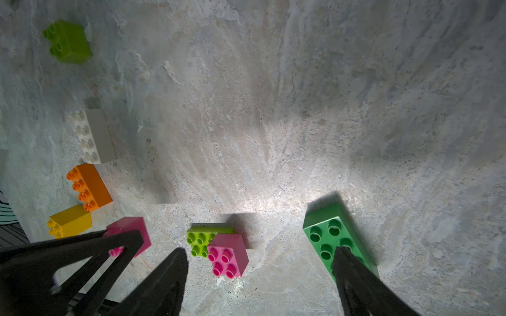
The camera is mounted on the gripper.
If the robot grabbed at the view's centre and missed the orange brick @ (88, 184), which way should the next attempt move, right or left? left
With only the camera's flash as light, would the green brick @ (327, 226) receive more flash light than the orange brick @ (88, 184)? yes
If the yellow brick @ (69, 222) were pushed directly toward the centre of the photo, which way would it move in the image, right or left? right
If I flick the yellow brick @ (69, 222) sideways toward whichever left-or-right border of the image is farthest, does it go right or left? right
If a grayscale depth render shows close things white and distant things black, which would be blacker, the yellow brick @ (69, 222) or the green brick @ (327, 226)? the yellow brick
Suppose a tracker confused the two and placed the green brick @ (327, 226) at the orange brick @ (88, 184)'s location. In the image, is its error toward the right or left? left
